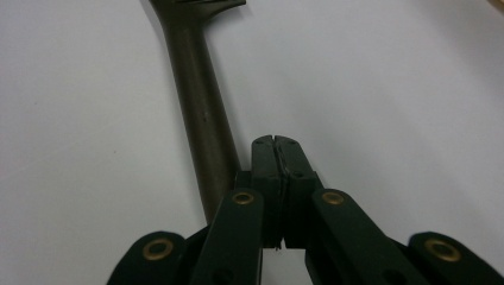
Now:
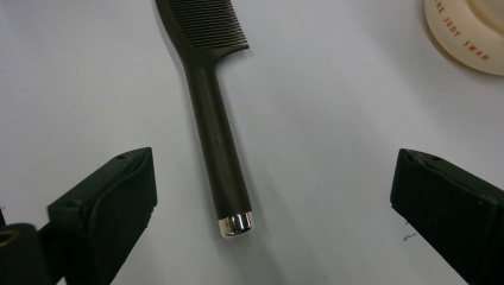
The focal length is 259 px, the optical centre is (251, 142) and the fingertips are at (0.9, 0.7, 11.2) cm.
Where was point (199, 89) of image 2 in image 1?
[182, 53]
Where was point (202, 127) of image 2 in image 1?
[186, 101]
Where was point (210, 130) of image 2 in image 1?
[196, 104]
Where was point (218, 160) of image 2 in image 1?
[206, 144]
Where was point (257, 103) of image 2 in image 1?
[258, 72]
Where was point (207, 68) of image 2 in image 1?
[191, 27]
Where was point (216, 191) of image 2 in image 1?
[205, 188]
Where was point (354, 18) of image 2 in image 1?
out of view
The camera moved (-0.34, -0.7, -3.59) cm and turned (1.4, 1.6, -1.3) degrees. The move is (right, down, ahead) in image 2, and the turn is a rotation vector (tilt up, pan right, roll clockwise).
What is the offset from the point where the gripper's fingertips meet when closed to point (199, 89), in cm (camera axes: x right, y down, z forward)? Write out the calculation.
Same point in image 1: (182, 53)
Lens distortion: small
Without the rotation = (182, 53) rotated by (-1.4, -1.6, 1.3) degrees = (177, 58)
Shift in y = 58 - 89 = -31 px
Pixels from centre = 58 - 142 = -84 px
Depth = (focal length · move down - pixels from centre · move ahead) / shift = (259 · (-0.7) - (-84) · (-3.59)) / (-31) = (-181.3 - 301.56) / (-31) = -482.86 / (-31) = 15.6 cm
Right of the camera = (x - centre x) · depth / focal length = (199 - 251) · 15.6 / 259 = -3.1 cm
Down from the camera = (y - centre y) · depth / focal length = (89 - 142) · 15.6 / 259 = -3.2 cm
From the fingertips = (right, down, depth) - fingertips = (-3.1, -3.2, 15.6) - (0.9, 0.7, 11.2) = (-4.0, -3.9, 4.4) cm
If I closed now, would that point be between the fingertips? no
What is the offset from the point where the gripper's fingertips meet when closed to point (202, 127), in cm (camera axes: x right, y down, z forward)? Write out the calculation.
Same point in image 1: (186, 101)
Lens distortion: small
Without the rotation = (186, 101) rotated by (-1.4, -1.6, 1.3) degrees = (179, 106)
Shift in x = 179 - 202 = -23 px
Pixels from centre = 179 - 251 = -72 px
Depth = (focal length · move right - pixels from centre · move ahead) / shift = (259 · (-0.34) - (-72) · (-3.59)) / (-23) = (-88.06 - 258.48) / (-23) = -346.54 / (-23) = 15.1 cm
Right of the camera = (x - centre x) · depth / focal length = (202 - 251) · 15.1 / 259 = -2.9 cm
Down from the camera = (y - centre y) · depth / focal length = (127 - 142) · 15.1 / 259 = -0.9 cm
From the fingertips = (right, down, depth) - fingertips = (-2.9, -0.9, 15.1) - (0.9, 0.7, 11.2) = (-3.8, -1.6, 3.9) cm
If I closed now, would that point be between the fingertips? no
